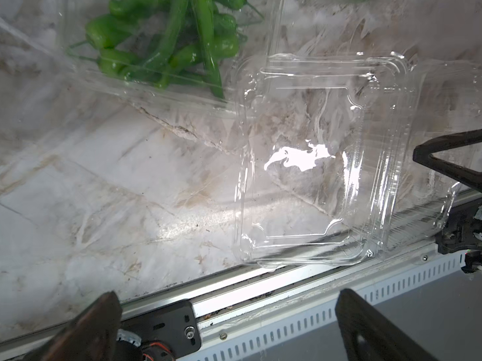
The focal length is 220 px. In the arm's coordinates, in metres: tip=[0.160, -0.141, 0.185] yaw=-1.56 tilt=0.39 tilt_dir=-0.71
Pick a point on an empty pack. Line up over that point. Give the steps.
Empty pack: pixel (321, 162)
Spot straight below the gripper: (190, 193)
Gap right in the image: about 0.175 m
Gap up in the image: about 0.028 m
Image right, in the arm's axes = (cos(yaw), sin(yaw)) = (cos(-1.56), sin(-1.56)) = (0.011, -1.000)
Image up, in the arm's axes = (-sin(yaw), cos(yaw)) = (1.000, 0.011)
Move = gap right * image right + gap up * image up = 0.175 * (0.011, -1.000) + 0.028 * (1.000, 0.011) = (0.030, -0.175) m
Target = tip + move = (0.160, -0.141) + (0.030, -0.175) = (0.190, -0.316) m
Length of the move = sqrt(0.030^2 + (-0.175)^2) = 0.178 m
Lined up before moving (within 0.02 m)? 0.178 >= 0.02, so no
